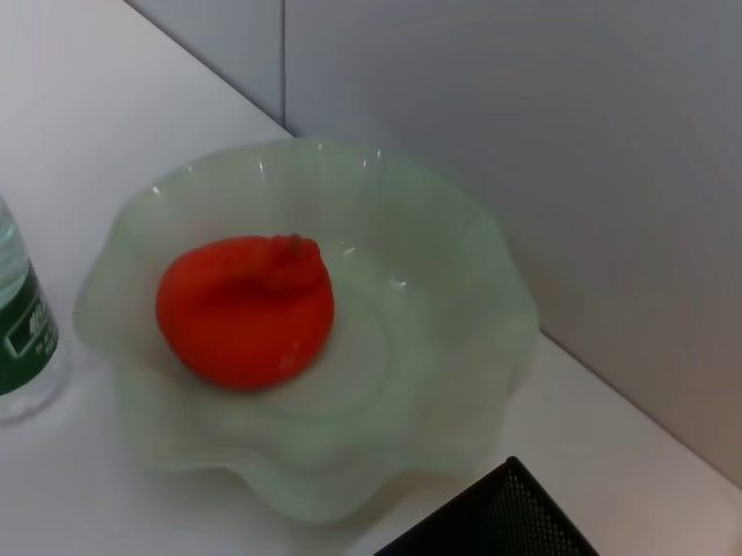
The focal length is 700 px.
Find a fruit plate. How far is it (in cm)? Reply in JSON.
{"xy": [464, 348], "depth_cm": 37.3}
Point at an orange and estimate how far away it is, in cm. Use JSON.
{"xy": [246, 309], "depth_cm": 33.6}
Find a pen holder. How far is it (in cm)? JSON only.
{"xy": [500, 520], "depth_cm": 23.2}
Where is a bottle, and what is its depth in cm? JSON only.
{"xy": [20, 335], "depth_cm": 30.2}
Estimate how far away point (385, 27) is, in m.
0.374
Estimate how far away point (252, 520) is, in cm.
32.8
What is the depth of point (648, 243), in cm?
32.9
